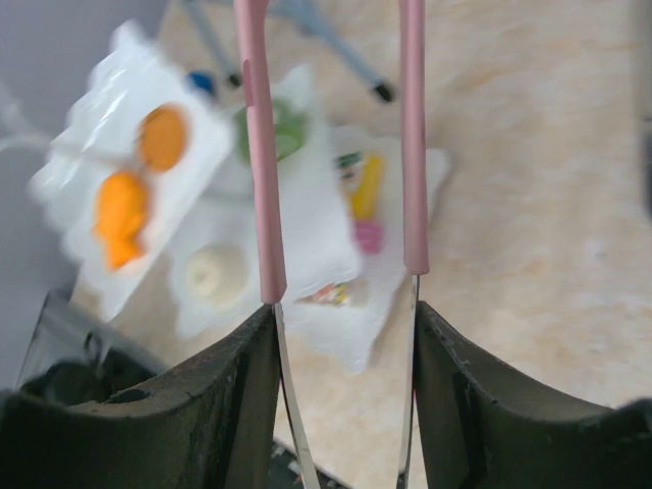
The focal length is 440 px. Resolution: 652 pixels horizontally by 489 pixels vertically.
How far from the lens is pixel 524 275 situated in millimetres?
398

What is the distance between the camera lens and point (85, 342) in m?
0.720

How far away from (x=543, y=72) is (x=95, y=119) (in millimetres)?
397

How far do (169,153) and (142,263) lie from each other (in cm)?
7.1

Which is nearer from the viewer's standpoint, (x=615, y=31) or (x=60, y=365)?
(x=615, y=31)

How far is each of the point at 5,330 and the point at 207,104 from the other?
70.2 centimetres

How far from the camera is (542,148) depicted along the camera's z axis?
40.7 centimetres

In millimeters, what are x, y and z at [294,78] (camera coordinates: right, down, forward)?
(-27, -147, 396)

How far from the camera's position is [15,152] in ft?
2.275

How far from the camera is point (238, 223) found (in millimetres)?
409

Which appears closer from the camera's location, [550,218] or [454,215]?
[550,218]

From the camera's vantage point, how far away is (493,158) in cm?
43.0

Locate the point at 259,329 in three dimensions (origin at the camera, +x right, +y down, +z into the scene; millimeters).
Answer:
(-17, 22, 113)

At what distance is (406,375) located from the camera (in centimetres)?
44.2

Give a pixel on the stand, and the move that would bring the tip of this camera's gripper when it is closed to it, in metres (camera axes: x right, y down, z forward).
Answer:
[346,54], offset (0.019, -0.256, 0.394)

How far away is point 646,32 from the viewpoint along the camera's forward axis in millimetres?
368

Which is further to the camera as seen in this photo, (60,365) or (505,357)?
(60,365)

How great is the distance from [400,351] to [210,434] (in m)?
0.401
